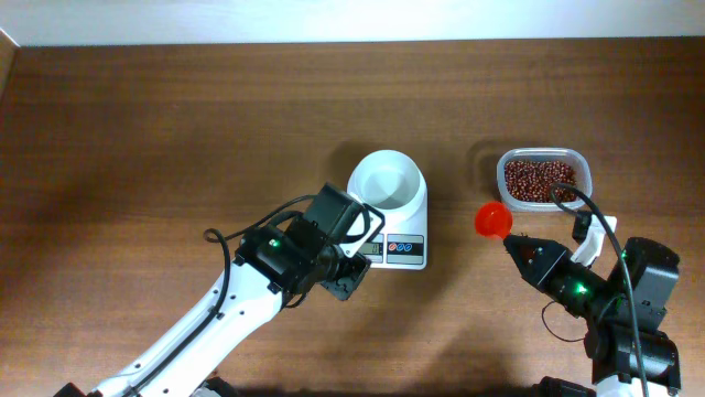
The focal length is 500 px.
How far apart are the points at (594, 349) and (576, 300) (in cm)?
9.4
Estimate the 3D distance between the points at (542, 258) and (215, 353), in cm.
44.9
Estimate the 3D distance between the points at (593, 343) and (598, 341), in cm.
1.0
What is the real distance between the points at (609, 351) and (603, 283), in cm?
11.1
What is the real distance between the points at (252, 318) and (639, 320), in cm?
43.4
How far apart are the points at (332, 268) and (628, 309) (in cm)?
34.9
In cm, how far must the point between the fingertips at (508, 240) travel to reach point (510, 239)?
0.6
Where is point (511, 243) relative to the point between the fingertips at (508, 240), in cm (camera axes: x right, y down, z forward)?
0.2, 0.2, -1.0
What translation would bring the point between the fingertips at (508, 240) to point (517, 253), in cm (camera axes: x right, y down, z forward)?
0.5, 1.5, -2.4
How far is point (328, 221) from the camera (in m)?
0.576
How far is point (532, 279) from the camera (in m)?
0.655
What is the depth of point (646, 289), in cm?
55.8
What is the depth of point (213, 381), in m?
0.703
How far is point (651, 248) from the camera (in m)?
0.585
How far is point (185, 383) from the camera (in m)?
0.442
